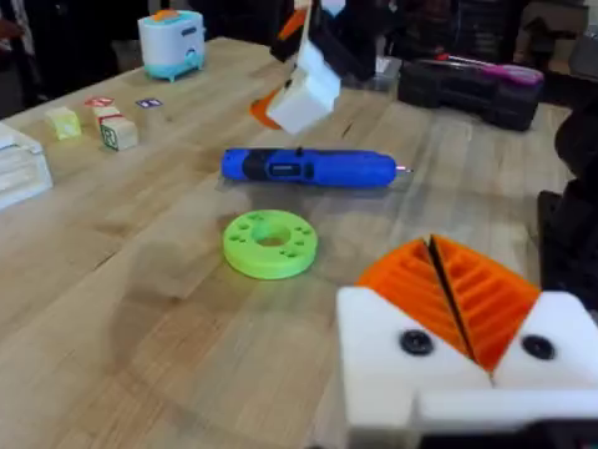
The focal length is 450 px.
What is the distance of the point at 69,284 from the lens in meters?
0.388

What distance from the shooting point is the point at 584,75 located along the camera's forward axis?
63.85 inches

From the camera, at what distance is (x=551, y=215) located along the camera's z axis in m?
0.507

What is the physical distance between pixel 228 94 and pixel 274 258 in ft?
1.481

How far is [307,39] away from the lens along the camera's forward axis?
0.389m

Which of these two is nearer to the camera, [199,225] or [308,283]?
[308,283]

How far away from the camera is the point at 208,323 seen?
0.364 meters

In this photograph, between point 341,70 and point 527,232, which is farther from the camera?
point 527,232

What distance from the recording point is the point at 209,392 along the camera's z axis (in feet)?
1.029

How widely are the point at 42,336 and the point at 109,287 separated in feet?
0.201

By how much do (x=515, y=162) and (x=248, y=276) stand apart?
44.7 cm

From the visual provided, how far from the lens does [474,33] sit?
1650mm

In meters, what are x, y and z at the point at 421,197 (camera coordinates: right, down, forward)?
(0.149, -0.032, 0.543)

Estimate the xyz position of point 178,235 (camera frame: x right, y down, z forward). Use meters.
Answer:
(-0.118, 0.010, 0.452)

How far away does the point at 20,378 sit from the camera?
1.031 feet

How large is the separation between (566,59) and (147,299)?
6.094 feet

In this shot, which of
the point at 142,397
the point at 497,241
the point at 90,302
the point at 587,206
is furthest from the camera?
the point at 497,241

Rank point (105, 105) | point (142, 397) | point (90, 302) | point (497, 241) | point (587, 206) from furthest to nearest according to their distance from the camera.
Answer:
point (105, 105)
point (497, 241)
point (587, 206)
point (90, 302)
point (142, 397)

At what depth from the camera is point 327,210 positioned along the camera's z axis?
20.00 inches

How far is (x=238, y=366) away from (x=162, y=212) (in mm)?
213

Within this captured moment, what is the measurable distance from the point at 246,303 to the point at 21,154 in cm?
29.4

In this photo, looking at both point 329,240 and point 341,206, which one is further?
point 341,206

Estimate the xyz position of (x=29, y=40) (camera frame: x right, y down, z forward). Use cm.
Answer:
(-140.2, -95.7, 244.1)
